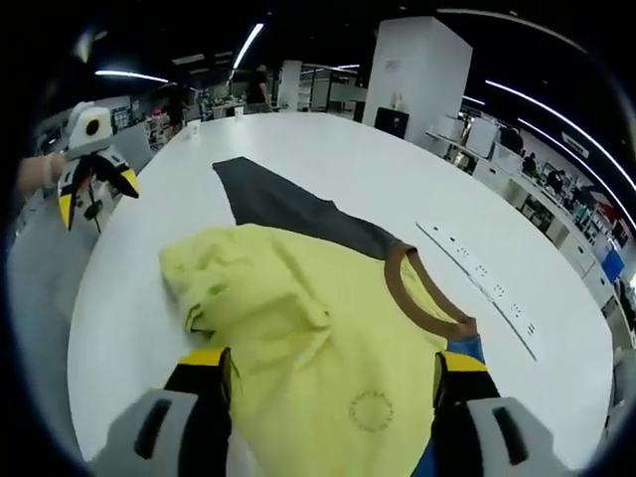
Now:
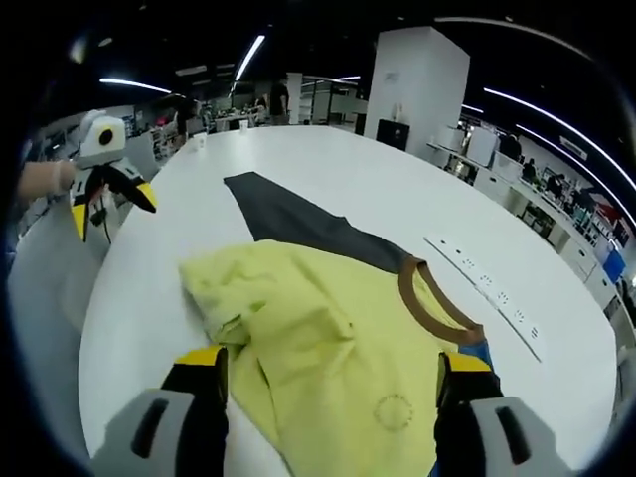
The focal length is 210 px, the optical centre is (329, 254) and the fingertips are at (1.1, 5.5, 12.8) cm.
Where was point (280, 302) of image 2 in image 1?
[248, 288]
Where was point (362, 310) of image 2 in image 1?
[343, 298]
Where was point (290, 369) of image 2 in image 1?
[259, 359]
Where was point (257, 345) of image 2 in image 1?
[225, 332]
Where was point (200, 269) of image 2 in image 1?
[178, 254]
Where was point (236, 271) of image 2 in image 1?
[213, 255]
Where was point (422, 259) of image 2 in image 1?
[412, 246]
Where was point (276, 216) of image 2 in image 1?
[262, 200]
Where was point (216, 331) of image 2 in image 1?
[185, 317]
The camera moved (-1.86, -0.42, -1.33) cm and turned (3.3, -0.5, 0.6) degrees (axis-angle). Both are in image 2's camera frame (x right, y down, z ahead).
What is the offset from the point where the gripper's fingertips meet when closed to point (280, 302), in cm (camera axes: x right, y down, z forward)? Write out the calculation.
Same point in image 1: (248, 288)
Lens distortion: too large to triangulate
Depth ≈ 15.3 cm
Right of the camera ≈ -3.6 cm
Down from the camera ≈ 3.7 cm
From the fingertips = (right, down, depth) − fingertips = (-3.6, 3.7, 15.3) − (1.1, 5.5, 12.8) = (-4.7, -1.8, 2.5) cm
Would the fingertips close on that exact spot? no
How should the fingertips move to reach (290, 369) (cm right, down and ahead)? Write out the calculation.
Same point in image 1: (259, 359)
Lens distortion: too large to triangulate
Depth ≈ 14.9 cm
Right of the camera ≈ -3.1 cm
Down from the camera ≈ 9.2 cm
From the fingertips = (right, down, depth) − fingertips = (-3.1, 9.2, 14.9) − (1.1, 5.5, 12.8) = (-4.2, 3.7, 2.1) cm
Would the fingertips close on that exact spot? no
